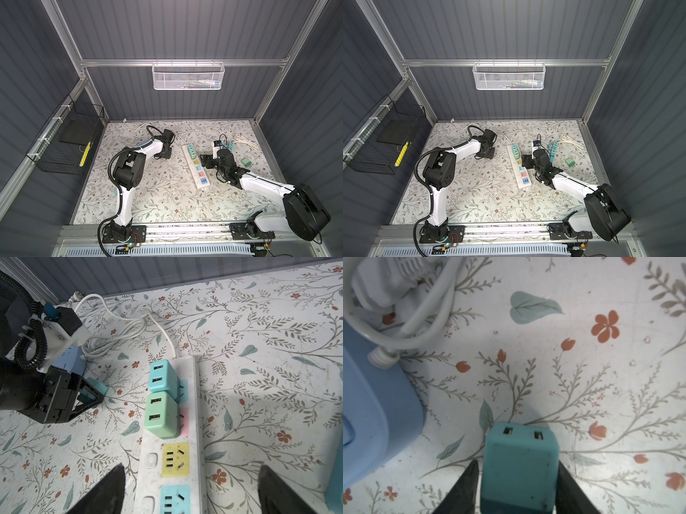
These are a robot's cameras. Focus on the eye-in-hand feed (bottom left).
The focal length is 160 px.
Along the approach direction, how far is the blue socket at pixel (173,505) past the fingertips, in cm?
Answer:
roughly 3.4 cm
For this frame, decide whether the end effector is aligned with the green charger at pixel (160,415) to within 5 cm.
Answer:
yes
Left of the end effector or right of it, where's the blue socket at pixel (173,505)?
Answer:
left
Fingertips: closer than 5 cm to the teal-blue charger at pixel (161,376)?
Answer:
no
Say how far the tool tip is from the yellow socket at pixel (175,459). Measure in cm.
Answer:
roughly 10.2 cm
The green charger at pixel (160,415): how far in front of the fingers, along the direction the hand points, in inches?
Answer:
roughly 2.9 in
